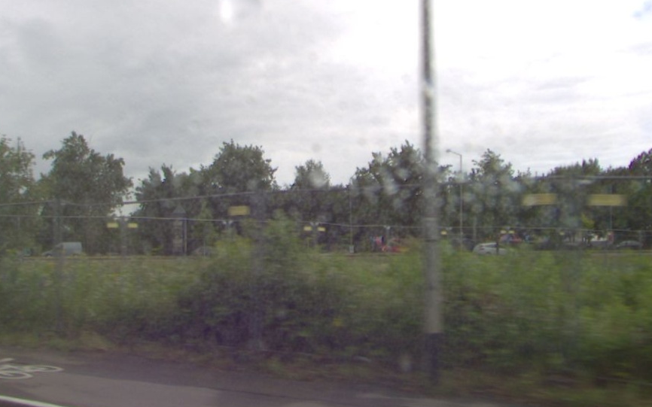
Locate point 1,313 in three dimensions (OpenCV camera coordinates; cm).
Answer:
(-504, 163, 1100)

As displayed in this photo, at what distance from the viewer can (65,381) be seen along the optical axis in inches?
298

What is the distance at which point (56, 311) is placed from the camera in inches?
421

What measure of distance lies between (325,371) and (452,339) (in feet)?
4.43

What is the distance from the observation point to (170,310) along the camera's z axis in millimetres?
9347

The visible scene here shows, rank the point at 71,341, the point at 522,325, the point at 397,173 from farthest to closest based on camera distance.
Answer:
the point at 397,173
the point at 71,341
the point at 522,325

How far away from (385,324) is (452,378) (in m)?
1.13

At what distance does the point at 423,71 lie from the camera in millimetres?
7248

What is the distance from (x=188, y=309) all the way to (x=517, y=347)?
13.1ft

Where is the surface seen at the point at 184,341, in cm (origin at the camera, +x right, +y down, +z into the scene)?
(-181, 168, 919)

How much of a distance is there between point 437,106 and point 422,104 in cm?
16

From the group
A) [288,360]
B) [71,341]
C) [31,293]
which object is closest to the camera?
[288,360]

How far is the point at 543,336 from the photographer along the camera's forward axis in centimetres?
773

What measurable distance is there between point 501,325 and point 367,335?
1.40m

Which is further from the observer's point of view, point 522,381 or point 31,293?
point 31,293

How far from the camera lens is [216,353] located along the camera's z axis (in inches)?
339

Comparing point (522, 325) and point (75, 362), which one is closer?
point (522, 325)

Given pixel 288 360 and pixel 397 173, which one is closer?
pixel 288 360

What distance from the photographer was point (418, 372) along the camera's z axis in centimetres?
764

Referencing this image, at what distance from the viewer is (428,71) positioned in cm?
732

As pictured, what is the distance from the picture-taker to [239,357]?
834 centimetres

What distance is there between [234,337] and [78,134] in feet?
182

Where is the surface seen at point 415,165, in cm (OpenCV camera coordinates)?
(786, -316, 6705)
